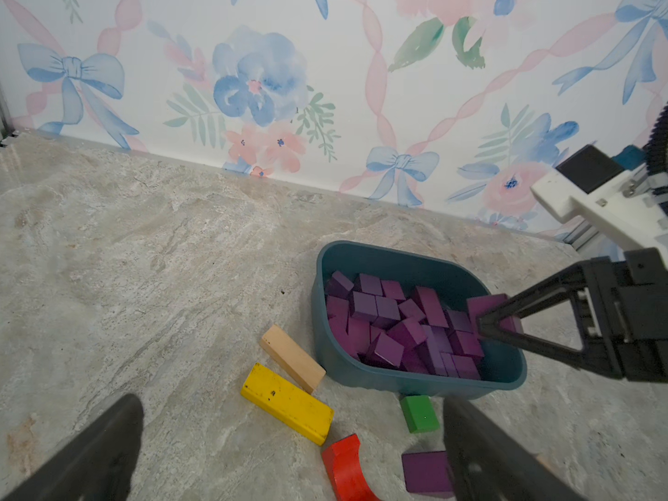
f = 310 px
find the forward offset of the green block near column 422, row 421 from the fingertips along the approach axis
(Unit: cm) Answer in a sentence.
Only counting the approach direction, the green block near column 422, row 421 is forward of the fingertip plane by 14.0 cm.
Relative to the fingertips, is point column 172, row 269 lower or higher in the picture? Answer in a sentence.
In the picture, point column 172, row 269 appears higher than the fingertips.
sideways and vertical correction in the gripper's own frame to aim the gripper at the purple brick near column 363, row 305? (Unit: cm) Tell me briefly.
Go 8.5 cm right and 16.5 cm down.
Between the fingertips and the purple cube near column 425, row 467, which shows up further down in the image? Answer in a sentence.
In the image, the purple cube near column 425, row 467 appears further down.
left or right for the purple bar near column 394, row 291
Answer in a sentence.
To line up with the purple bar near column 394, row 291, the gripper must shift right.
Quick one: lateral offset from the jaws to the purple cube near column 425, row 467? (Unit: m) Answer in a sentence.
Measured left/right from the fingertips, the purple cube near column 425, row 467 sits 0.121 m right.
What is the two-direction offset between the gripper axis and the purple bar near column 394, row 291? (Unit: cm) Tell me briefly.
You'd move 13.3 cm right and 17.1 cm down.
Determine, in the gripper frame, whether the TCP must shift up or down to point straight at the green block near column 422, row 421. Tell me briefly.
You'd move down.
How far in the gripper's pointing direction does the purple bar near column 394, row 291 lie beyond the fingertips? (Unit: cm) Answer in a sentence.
The purple bar near column 394, row 291 lies ahead of the gripper tips, along the gripper axis, by 27.1 cm.
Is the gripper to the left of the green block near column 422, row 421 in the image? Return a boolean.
true
